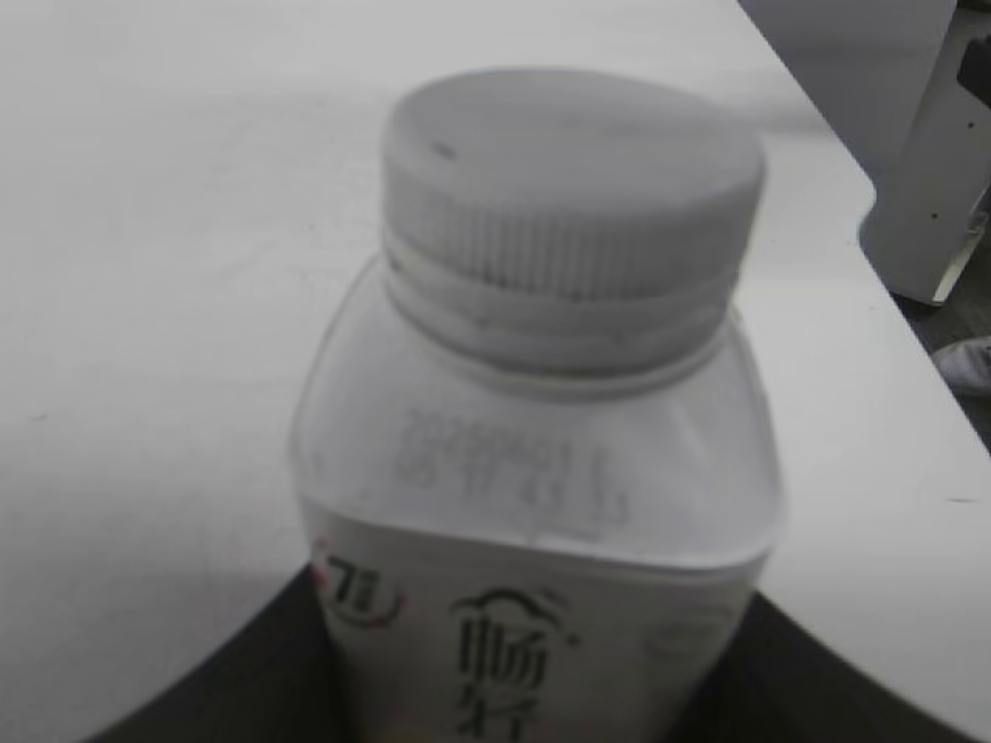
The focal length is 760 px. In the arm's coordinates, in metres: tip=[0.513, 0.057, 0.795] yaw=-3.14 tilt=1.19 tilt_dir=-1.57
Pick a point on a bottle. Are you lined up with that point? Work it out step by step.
Bottle: at (490, 610)
Spot straight below the gripper: (507, 689)
Offset right in the picture ≈ -0.003 m
Offset up in the picture ≈ -0.026 m (as if seen from straight overhead; perspective puts the point's pixel above the landing spot)
Picture right, in the arm's axes = (cos(yaw), sin(yaw)) = (cos(-3.14), sin(-3.14)) = (-1.000, -0.002)
Picture up, in the arm's axes = (-sin(yaw), cos(yaw)) = (0.002, -1.000)
Move = offset right × picture right + offset up × picture up = -0.003 × (-1.000, -0.002) + (-0.026) × (0.002, -1.000) = (0.003, 0.026) m
Target = tip + move = (0.513, 0.057) + (0.003, 0.026) = (0.516, 0.083) m
Distance to move = √(0.003² + 0.026²) = 0.026 m
Lined up (within 0.02 m)? 0.026 ≥ 0.02, so no
